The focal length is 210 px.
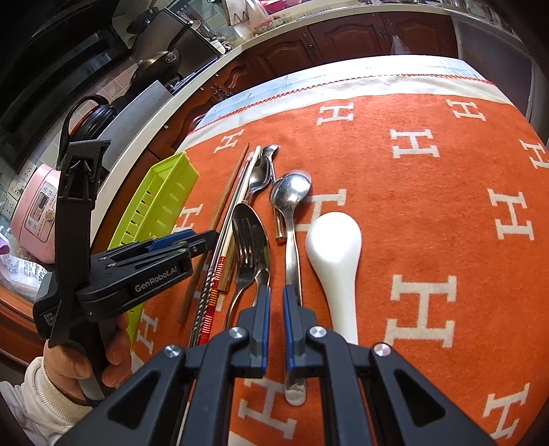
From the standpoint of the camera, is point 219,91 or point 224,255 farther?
point 219,91

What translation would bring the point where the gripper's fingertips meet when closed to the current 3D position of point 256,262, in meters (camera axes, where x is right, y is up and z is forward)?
(-0.016, 0.016, 0.035)

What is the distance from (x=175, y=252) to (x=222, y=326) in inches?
2.90

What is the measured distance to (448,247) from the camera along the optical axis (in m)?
0.10

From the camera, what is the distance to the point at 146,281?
10.4cm

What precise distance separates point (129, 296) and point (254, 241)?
10.0cm

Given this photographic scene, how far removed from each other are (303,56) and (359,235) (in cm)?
109.3

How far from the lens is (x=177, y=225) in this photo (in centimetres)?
26.3

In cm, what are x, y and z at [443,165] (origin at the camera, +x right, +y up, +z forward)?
(14.3, 6.1, 12.8)

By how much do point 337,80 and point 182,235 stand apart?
13.11 inches

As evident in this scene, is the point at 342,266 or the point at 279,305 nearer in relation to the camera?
the point at 342,266

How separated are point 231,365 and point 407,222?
139 mm

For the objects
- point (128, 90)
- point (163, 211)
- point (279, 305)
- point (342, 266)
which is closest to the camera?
point (342, 266)

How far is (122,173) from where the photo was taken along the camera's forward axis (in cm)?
37.8

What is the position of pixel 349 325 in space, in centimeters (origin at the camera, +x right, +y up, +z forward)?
(4.3, -5.2, 10.9)

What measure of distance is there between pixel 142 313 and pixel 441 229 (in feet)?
1.05

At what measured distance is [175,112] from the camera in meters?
0.51

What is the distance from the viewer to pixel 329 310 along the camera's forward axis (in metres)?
0.12

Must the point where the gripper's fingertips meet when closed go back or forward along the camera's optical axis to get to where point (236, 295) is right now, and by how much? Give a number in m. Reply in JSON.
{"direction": "forward", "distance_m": 0.034}

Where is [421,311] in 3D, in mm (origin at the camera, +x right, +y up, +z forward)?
(88, -45, 98)

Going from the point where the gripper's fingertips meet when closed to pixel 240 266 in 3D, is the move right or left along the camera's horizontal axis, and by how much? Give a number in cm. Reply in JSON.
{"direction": "left", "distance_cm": 3.1}

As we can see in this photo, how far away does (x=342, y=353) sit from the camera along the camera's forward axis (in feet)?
0.21

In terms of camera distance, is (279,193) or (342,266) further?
(279,193)

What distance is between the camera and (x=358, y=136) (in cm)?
18.6

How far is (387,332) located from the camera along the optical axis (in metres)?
0.10

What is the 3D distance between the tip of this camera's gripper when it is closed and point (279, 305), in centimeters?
2.2

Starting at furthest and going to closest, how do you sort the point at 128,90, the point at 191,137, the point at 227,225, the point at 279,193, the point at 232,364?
the point at 128,90, the point at 191,137, the point at 227,225, the point at 279,193, the point at 232,364
